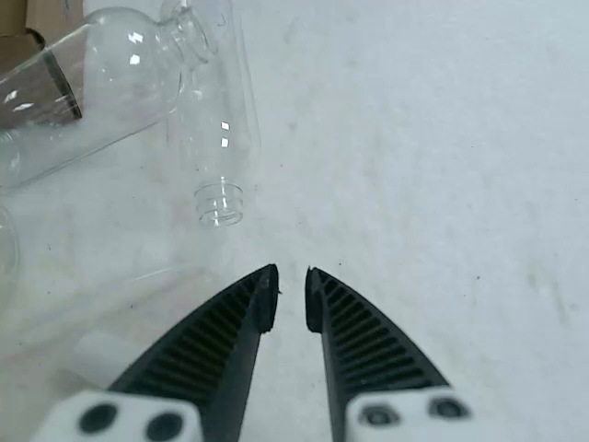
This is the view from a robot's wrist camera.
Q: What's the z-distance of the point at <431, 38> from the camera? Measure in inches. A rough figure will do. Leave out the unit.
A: 10
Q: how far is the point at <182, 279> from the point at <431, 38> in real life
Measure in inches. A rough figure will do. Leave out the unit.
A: 8
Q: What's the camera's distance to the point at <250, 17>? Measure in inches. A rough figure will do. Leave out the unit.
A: 10
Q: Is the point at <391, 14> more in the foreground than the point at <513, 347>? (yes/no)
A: no
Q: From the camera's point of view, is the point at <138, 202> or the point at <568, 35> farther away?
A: point at <568, 35>
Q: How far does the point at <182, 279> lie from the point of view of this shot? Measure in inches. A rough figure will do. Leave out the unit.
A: 7
